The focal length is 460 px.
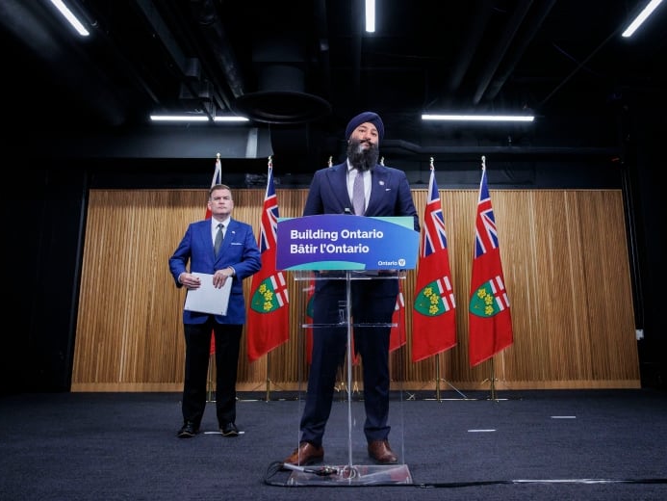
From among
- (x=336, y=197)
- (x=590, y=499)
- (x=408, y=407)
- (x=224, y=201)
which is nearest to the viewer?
(x=590, y=499)

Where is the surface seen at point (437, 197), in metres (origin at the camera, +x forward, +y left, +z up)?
(5.00, -1.14, 0.58)

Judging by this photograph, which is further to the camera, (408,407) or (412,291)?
(412,291)

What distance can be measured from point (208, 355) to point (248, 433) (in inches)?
20.5

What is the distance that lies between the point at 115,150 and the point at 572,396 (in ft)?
19.5

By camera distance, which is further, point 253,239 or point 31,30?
point 31,30

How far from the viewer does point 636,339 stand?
5.47 meters

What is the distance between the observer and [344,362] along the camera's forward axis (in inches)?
67.1

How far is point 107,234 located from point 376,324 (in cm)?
521

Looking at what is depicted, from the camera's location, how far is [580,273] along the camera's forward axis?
222 inches

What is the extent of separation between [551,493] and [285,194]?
4.91 metres

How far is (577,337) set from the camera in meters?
5.48

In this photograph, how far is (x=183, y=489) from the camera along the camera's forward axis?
161cm

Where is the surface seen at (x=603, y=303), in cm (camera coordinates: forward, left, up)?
(555, -333, -65)

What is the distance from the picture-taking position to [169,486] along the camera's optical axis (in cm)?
167

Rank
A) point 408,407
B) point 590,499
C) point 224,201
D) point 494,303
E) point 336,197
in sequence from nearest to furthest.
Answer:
point 590,499 → point 336,197 → point 224,201 → point 408,407 → point 494,303

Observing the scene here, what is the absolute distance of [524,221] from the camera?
19.0 feet

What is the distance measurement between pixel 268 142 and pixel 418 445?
4.28 m

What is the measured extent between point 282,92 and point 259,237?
5.77ft

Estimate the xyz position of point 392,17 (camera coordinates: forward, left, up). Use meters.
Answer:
(5.03, -0.65, 2.55)

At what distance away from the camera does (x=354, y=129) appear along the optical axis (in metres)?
2.01

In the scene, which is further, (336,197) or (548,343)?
(548,343)

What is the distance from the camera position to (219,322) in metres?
2.74
